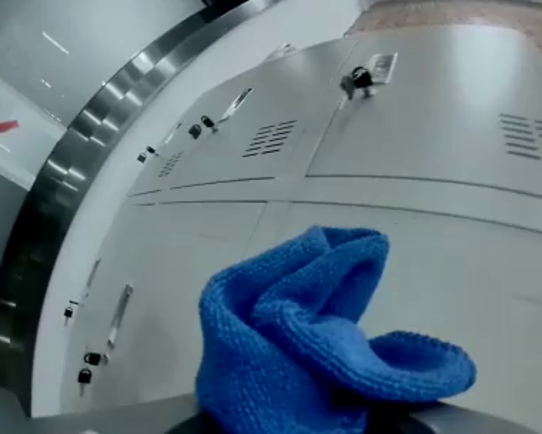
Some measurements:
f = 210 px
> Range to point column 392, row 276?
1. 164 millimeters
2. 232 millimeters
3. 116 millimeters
3. 116 millimeters
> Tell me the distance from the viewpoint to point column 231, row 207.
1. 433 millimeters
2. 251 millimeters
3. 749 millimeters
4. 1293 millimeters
2. 251 millimeters
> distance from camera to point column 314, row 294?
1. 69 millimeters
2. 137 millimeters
1. 69 millimeters
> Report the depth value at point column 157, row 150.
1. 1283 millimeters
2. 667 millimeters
2. 667 millimeters
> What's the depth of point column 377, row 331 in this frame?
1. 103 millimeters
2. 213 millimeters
1. 103 millimeters
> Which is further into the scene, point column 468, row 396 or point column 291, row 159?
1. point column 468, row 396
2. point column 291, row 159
2. point column 291, row 159
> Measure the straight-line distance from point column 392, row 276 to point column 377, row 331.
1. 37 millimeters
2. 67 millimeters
1. 37 millimeters
